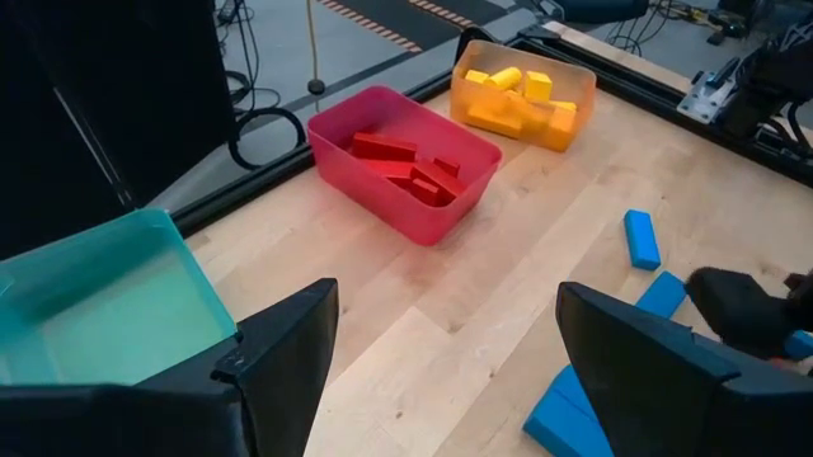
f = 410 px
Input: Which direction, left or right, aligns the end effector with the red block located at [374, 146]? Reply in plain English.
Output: Horizontally, the red block located at [374, 146] is offset from the gripper to the left.
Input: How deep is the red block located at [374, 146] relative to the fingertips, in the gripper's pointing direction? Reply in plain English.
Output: Along the gripper's pointing direction, the red block located at [374, 146] lies ahead of the fingertips by 39.8 cm.
